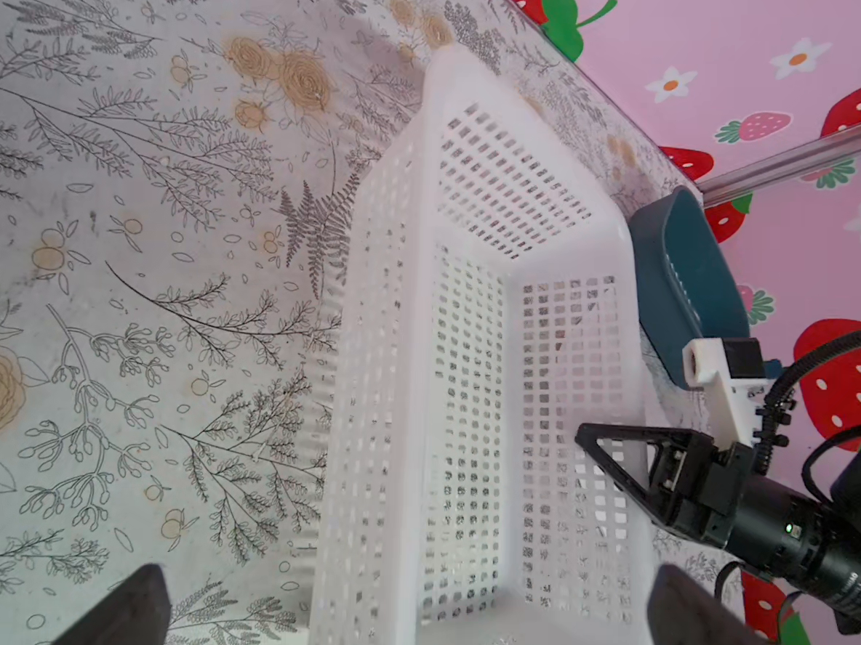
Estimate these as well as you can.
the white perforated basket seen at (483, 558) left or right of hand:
Right
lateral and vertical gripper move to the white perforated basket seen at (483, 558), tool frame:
2.3in right, 9.6in down
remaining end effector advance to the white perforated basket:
7.8in
